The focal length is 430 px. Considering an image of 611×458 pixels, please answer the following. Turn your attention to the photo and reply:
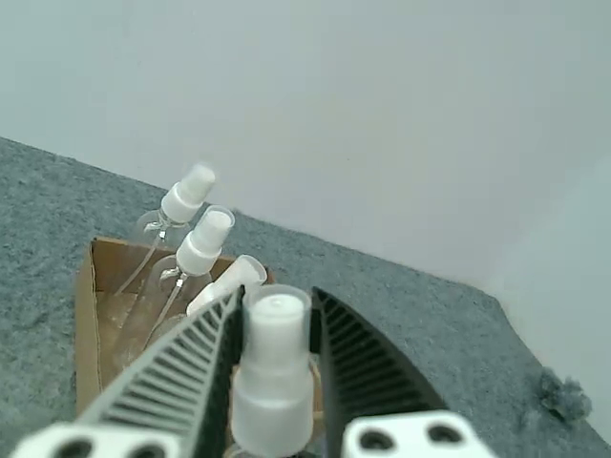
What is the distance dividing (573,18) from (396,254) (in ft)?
1.326

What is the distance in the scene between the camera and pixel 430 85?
1.822 feet

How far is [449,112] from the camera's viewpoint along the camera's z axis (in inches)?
22.98

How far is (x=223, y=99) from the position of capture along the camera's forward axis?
0.526m

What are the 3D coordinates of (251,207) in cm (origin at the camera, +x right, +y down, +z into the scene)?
(-7.5, -3.6, 61.8)

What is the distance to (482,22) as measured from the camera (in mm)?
518

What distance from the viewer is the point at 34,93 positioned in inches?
18.87

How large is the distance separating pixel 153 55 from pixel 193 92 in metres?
0.057

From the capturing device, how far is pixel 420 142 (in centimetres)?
60.7

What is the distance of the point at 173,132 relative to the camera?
0.543 meters

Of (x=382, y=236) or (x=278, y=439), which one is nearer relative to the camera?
(x=278, y=439)

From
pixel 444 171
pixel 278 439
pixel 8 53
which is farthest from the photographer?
pixel 444 171

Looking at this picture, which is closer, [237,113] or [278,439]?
[278,439]

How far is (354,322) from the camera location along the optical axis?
11.1 centimetres

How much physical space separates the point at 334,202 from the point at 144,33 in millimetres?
330

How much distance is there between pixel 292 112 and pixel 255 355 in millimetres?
464

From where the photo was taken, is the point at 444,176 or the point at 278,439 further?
the point at 444,176

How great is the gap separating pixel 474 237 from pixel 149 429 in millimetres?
750

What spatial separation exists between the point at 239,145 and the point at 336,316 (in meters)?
0.481

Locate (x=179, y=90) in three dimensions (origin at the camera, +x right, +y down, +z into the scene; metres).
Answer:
(-0.147, -0.169, 0.512)

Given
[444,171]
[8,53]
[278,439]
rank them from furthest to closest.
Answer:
[444,171], [8,53], [278,439]

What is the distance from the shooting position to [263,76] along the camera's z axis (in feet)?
1.681

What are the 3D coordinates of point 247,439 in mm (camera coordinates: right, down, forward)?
(-17, 65, 135)
